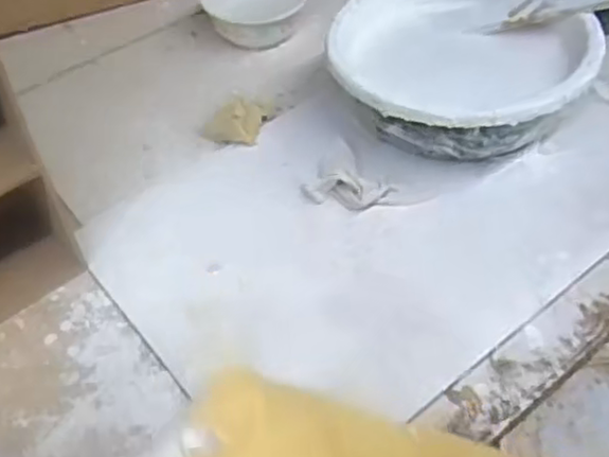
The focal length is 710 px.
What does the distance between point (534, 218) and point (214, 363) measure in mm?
270

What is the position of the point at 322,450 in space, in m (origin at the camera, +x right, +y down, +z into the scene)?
(0.007, 0.082, 0.267)

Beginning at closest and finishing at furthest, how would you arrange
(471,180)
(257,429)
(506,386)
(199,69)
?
(257,429)
(506,386)
(471,180)
(199,69)

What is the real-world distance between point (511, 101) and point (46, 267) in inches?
15.08

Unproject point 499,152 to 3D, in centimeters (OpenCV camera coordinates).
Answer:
(15.9, -6.3, 59.1)

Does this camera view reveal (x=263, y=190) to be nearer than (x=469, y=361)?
No

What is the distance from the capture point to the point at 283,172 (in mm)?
610

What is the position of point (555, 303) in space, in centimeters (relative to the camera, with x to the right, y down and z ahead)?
(17.8, 5.3, 51.7)

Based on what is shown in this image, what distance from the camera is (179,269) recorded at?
545 mm

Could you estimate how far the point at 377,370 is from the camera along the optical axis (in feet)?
1.569

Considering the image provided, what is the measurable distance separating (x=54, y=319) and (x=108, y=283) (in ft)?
0.157

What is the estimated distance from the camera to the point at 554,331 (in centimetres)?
50.3

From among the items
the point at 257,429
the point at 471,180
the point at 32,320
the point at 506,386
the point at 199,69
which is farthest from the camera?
the point at 199,69

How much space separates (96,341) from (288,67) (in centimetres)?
37.3

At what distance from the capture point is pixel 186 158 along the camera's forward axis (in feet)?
2.115

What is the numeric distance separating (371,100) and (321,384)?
0.229 meters

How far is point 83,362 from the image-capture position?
49.8cm

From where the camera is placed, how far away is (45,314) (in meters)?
0.531

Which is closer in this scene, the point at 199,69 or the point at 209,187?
the point at 209,187

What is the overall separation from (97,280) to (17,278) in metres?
0.067

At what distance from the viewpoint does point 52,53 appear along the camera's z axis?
2.426 feet

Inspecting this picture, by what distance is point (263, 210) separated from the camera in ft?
1.895

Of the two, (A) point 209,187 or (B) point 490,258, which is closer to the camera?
(B) point 490,258
